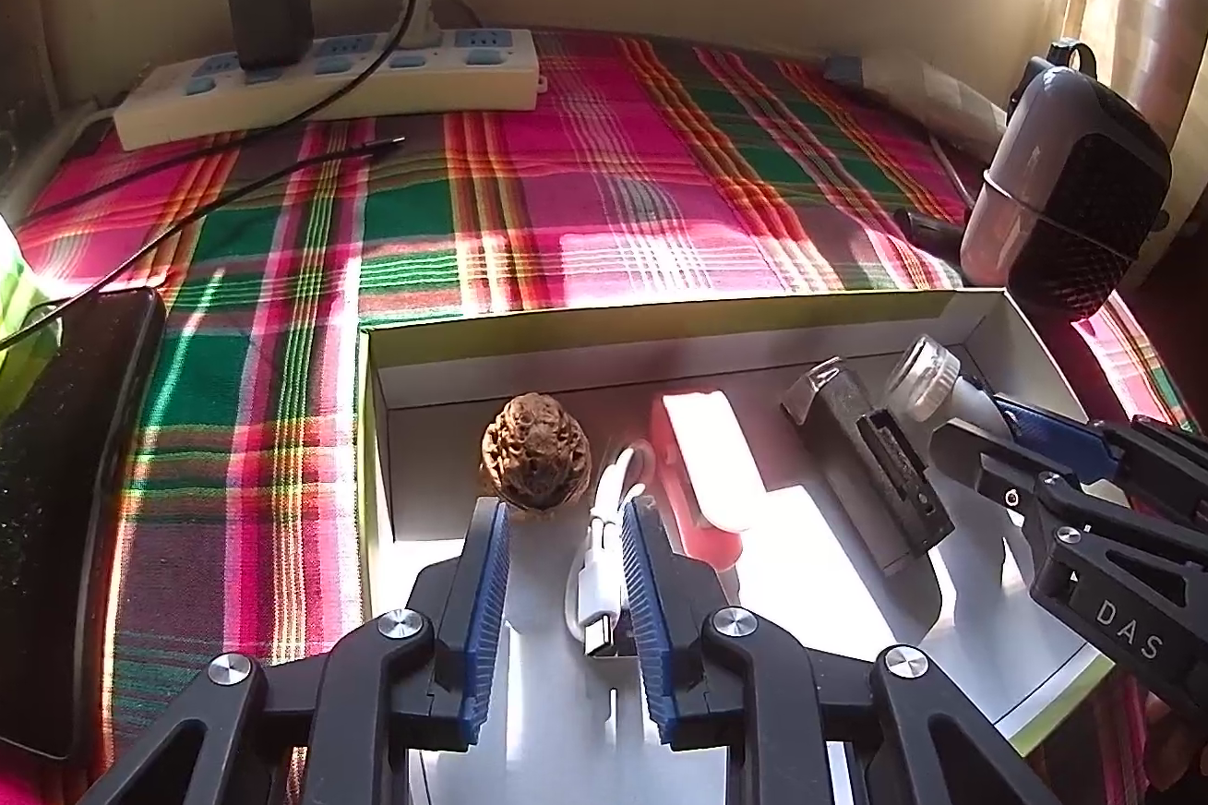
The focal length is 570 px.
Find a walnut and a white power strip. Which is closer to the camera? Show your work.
Walnut: pixel (535, 448), depth ≈ 12.6 cm
White power strip: pixel (479, 68), depth ≈ 26.7 cm
Depths: 12.6 < 26.7
Answer: walnut
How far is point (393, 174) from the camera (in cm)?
23.6
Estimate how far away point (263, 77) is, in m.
0.25
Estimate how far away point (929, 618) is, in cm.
13.4
